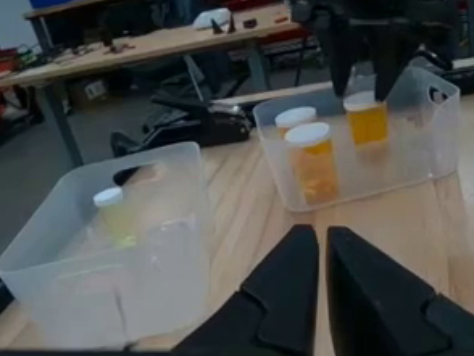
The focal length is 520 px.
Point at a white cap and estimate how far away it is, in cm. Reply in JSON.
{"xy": [311, 134], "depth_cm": 50.9}
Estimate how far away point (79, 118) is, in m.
4.159
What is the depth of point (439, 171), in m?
0.526
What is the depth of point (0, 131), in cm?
428.9
